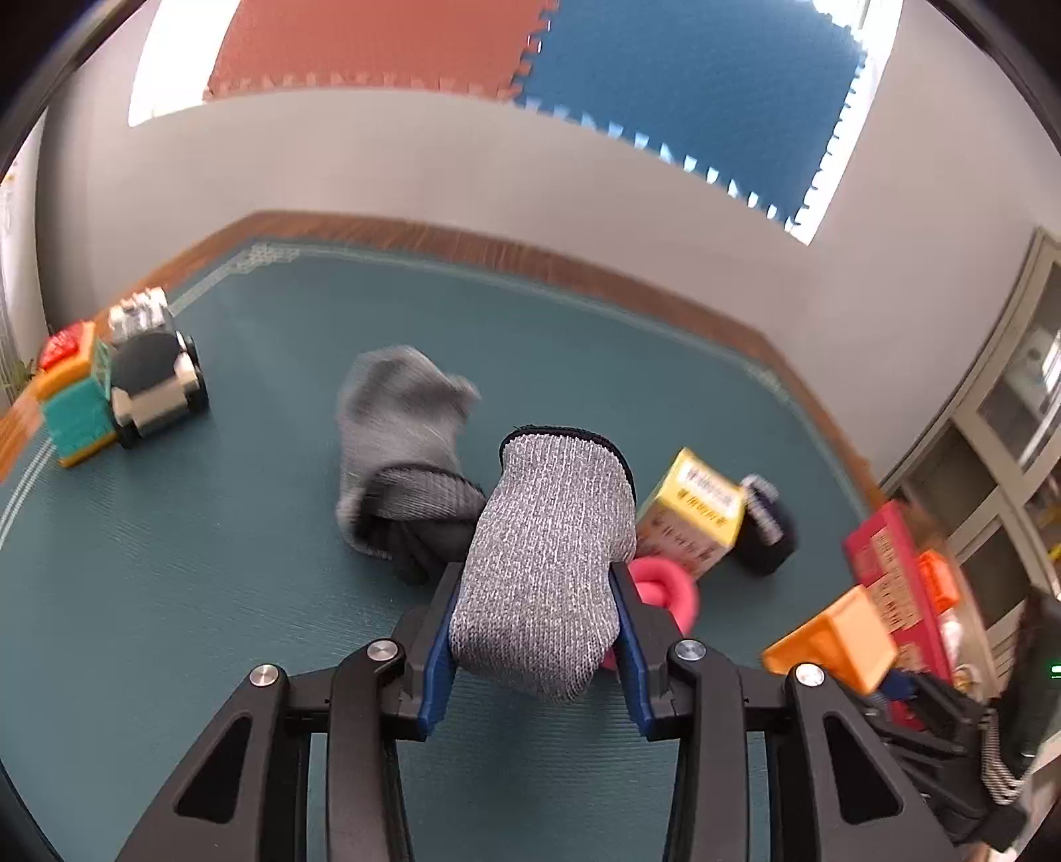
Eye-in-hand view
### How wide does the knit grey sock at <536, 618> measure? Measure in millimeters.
about 38 millimeters

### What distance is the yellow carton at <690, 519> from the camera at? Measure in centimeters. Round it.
about 18 centimeters

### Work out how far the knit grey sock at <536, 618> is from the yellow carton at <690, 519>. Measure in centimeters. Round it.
about 11 centimeters

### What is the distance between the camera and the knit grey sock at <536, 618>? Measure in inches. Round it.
about 3 inches

